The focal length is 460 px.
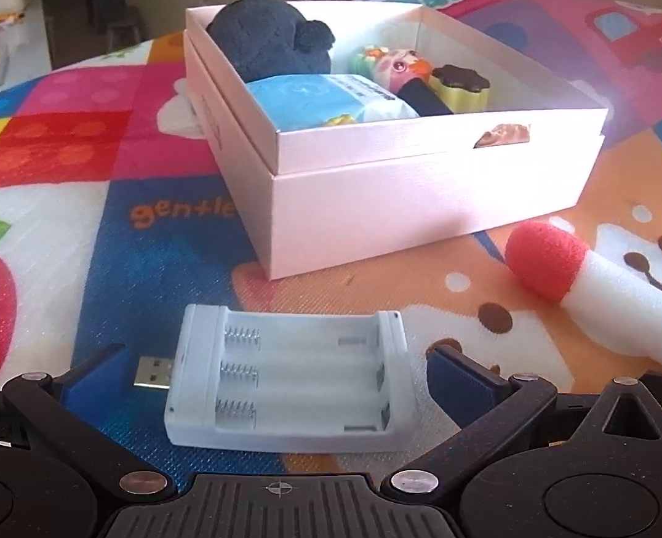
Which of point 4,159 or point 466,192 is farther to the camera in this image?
point 4,159

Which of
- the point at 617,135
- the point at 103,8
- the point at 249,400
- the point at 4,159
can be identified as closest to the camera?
the point at 249,400

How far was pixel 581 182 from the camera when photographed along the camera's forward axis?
0.241 m

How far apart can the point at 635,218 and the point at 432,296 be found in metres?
0.177

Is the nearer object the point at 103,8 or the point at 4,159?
the point at 4,159

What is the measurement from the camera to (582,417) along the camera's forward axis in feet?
0.290

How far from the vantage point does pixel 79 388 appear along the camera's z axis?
98 millimetres

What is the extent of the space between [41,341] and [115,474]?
117mm

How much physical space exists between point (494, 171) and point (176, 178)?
0.162 meters

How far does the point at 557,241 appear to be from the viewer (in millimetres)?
183

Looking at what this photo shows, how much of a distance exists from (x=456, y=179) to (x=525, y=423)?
132 millimetres

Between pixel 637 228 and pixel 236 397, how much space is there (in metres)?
0.264

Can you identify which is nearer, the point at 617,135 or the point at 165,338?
the point at 165,338

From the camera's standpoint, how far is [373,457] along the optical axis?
0.451 ft

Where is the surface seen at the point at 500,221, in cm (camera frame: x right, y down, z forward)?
(8.9, -2.4, 22.9)

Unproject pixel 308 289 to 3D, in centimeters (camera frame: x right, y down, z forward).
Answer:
(-0.9, 0.8, 18.8)

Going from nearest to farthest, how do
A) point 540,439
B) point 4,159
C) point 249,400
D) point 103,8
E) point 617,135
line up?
point 540,439 < point 249,400 < point 4,159 < point 617,135 < point 103,8

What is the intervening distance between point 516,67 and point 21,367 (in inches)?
12.41

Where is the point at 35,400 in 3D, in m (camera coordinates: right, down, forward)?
(-0.058, 0.028, 0.076)

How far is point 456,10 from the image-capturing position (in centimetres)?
39.5

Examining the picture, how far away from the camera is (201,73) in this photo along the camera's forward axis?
0.767ft

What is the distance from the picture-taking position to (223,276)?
18.7 cm

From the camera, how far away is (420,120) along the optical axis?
16.4 cm
